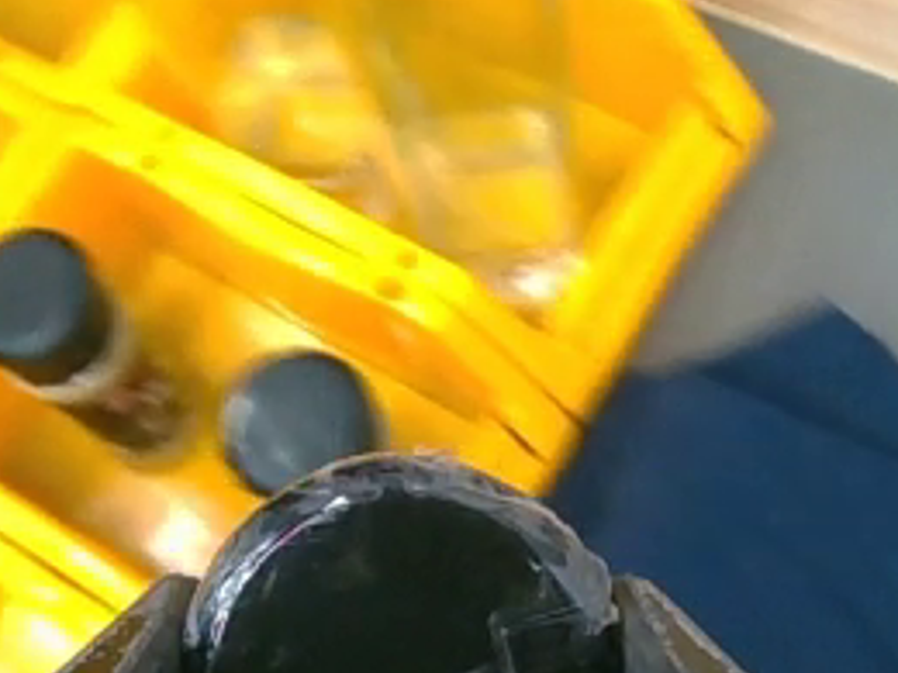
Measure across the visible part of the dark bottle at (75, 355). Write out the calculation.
Real size ≈ 3.2 cm
Edges: (39, 392), (119, 311)
Size in the image = √((119 - 39)² + (392 - 311)²) = 114 px
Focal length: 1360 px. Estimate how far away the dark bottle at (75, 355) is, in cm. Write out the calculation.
Depth = focal length · real size / size in the image = 1360 · 3.2 / 114 = 38.2 cm
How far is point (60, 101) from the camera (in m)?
0.420
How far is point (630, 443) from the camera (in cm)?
40.9
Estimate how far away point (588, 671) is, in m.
0.124
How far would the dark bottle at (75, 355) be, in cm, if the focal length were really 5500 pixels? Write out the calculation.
Depth = focal length · real size / size in the image = 5500 · 3.2 / 114 = 154.4 cm
